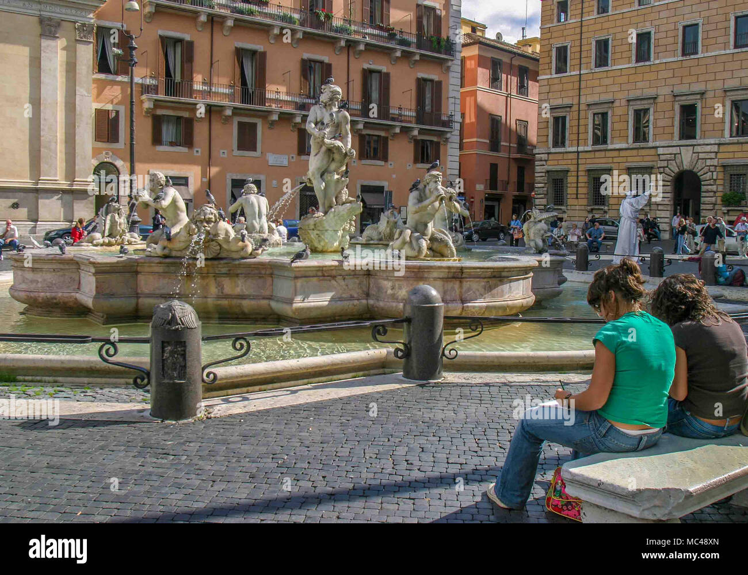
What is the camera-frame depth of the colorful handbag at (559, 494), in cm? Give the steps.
Opposite edges: (560, 467), (560, 516)
Physical size across the line of sight ≈ 25.9 cm
Apparent size = 516 - 467 = 49 px
Focal length ≈ 750 px
Depth = focal length · physical size / apparent size = 750 · 25.9 / 49 = 396.4 cm
